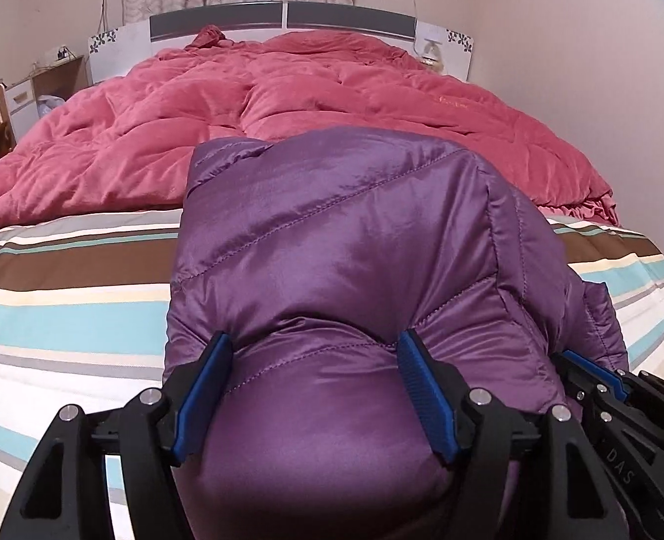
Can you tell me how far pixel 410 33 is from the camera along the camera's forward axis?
1.66 metres

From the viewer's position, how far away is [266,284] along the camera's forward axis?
12.4 cm

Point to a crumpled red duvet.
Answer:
(312, 105)

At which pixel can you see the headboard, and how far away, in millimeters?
(282, 16), 1457 millimeters

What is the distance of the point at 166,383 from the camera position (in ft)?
0.26

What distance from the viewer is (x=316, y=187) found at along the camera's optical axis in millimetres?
143

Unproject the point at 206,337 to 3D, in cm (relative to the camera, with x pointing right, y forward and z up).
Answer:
(-5.2, 11.8, -2.9)

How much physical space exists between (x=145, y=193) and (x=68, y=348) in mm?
266

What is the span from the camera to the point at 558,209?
51.6 cm

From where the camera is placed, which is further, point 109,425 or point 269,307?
point 269,307

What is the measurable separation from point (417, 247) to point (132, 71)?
1.41m

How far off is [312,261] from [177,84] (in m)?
0.66

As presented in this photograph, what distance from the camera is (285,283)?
12.3 centimetres

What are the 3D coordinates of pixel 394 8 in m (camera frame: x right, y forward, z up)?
(0.493, 1.541, 1.856)

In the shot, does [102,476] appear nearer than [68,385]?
Yes

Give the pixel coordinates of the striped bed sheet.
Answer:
(41, 318)

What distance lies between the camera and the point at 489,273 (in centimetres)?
14.4

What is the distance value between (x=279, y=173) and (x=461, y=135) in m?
0.61

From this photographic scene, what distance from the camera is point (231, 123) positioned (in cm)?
52.2
